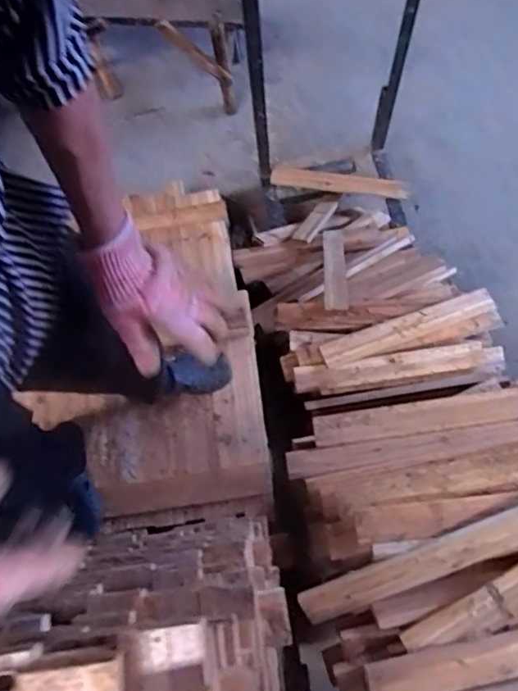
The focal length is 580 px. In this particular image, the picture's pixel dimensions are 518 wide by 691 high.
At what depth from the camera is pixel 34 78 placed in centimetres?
36.6

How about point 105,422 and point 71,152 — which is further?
point 105,422

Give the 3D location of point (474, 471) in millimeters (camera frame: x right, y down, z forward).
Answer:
(413, 238, 1123)

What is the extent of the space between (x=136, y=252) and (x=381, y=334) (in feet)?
3.399

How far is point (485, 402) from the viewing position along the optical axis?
1232 millimetres

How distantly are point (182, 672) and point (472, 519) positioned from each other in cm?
75.5

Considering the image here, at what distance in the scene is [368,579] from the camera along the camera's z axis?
1062 mm

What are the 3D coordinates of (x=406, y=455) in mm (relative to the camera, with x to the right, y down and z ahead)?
(304, 223, 1210)

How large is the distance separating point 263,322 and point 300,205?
2.892 ft

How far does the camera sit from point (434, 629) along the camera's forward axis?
3.311 ft

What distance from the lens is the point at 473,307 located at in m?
1.523

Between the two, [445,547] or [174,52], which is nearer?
[445,547]

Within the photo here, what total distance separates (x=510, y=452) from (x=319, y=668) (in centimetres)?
113.6

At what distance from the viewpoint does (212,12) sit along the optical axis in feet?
6.335

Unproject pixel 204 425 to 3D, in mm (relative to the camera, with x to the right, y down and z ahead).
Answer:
(-118, 168, 1277)

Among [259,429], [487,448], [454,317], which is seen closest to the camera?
[487,448]

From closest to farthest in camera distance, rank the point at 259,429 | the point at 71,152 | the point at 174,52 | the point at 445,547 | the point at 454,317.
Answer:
1. the point at 71,152
2. the point at 445,547
3. the point at 259,429
4. the point at 454,317
5. the point at 174,52

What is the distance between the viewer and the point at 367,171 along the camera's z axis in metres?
2.065

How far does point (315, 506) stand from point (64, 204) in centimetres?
86.3

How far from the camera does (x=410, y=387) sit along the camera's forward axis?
1.473 metres

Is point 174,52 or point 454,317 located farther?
point 174,52

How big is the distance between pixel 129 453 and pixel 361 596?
0.541m

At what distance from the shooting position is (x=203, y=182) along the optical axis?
7.381ft
